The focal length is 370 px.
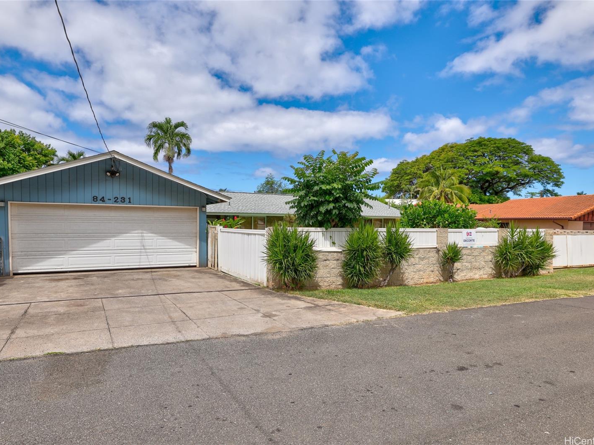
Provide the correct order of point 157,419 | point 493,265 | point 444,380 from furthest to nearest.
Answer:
point 493,265 → point 444,380 → point 157,419

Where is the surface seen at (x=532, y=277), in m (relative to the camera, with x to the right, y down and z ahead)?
(8.13, 1.89, 13.00)

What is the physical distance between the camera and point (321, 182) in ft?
31.9

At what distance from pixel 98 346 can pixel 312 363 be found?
9.51 ft

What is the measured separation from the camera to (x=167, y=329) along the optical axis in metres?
5.85

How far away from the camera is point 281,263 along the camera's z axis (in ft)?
30.2

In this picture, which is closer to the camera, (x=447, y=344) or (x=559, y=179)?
(x=447, y=344)

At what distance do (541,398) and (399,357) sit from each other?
154 cm

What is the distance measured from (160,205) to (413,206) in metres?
9.46

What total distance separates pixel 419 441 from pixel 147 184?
478 inches

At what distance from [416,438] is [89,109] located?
11.2 meters

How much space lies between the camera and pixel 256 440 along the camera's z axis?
2.89 m

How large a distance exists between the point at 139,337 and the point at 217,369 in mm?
1801

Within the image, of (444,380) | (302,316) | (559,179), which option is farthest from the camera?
(559,179)

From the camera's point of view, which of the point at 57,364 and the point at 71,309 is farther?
the point at 71,309

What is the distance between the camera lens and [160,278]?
443 inches

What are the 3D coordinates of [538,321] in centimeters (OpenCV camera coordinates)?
(427, 176, 666)

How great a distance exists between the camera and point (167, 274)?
12.1 meters

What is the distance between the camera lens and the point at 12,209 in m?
11.3

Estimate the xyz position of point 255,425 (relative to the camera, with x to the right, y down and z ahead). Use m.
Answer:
(-0.35, 1.69, 3.09)

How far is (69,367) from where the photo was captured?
167 inches

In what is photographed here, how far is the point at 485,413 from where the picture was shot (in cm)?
334

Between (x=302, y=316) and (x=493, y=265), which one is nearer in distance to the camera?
(x=302, y=316)
